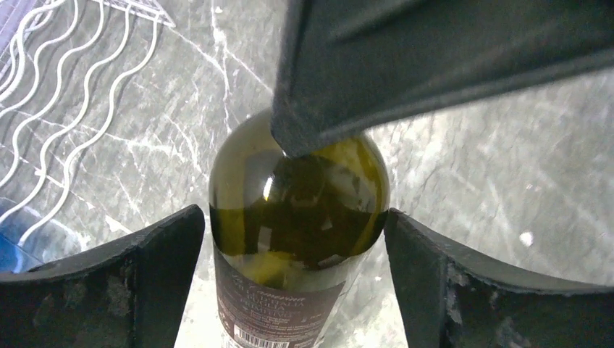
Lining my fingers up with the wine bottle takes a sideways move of 4mm to the right.
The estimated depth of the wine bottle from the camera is 105mm.
